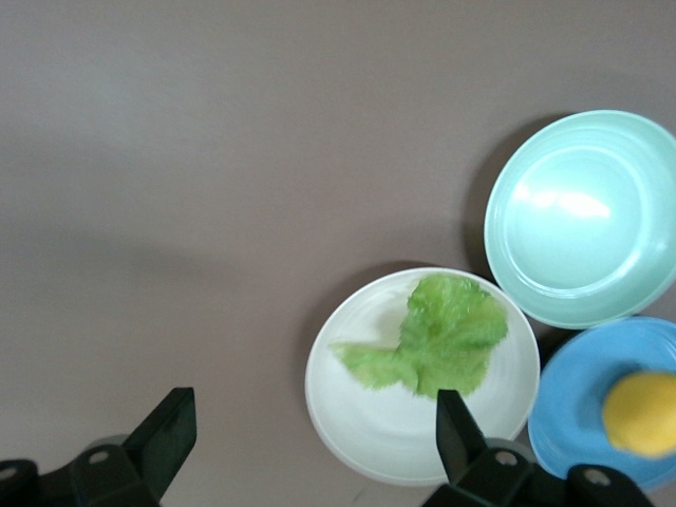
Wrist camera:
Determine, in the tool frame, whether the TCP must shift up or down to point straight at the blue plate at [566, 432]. Down.
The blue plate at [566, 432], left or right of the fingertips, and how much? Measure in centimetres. Right by 25 cm.
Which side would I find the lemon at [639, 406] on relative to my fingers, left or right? Right.
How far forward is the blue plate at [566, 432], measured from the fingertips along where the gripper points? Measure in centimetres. Around 25 cm.
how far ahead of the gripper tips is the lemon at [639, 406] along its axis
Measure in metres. Around 0.21 m.
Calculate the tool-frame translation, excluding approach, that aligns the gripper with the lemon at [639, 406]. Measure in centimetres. Right by 29 cm / down by 9 cm.
